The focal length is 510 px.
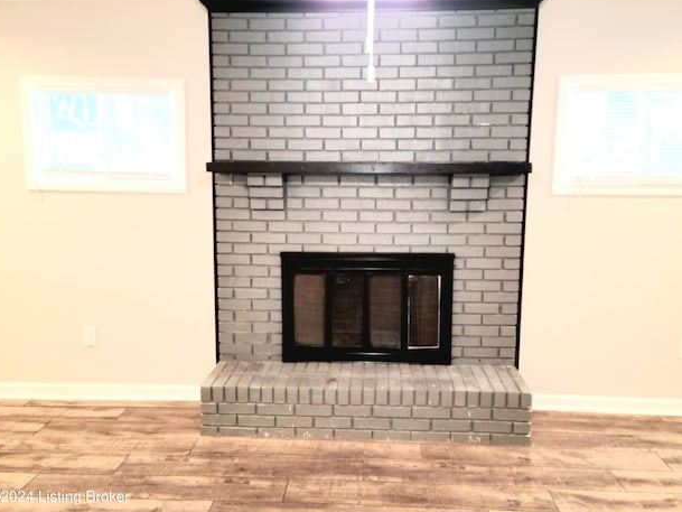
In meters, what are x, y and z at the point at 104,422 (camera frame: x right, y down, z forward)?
(-1.33, 0.94, 2.88)

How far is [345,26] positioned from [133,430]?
8.25ft

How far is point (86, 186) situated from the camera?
119 inches

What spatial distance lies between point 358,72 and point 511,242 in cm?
131

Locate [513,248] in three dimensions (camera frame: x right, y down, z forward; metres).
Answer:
(1.01, -0.05, 2.94)

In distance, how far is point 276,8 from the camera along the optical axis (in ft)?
9.15

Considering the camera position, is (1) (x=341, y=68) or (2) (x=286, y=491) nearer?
(2) (x=286, y=491)

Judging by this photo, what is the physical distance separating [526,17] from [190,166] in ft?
6.77

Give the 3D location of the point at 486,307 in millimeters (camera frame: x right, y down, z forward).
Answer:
(860, 304, 2984)

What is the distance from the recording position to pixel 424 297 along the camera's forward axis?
2976mm

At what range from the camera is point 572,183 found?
2.89 meters

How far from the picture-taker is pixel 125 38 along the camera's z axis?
9.51ft

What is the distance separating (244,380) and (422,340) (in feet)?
3.45

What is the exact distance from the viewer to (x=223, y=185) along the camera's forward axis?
298 centimetres

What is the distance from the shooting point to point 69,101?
3.01 m

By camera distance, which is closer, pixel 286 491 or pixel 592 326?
pixel 286 491

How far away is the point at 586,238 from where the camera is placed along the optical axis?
2.91m

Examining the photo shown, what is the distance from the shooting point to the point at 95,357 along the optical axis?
316cm

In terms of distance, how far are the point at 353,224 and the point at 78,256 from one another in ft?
5.49

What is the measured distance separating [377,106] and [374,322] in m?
1.25
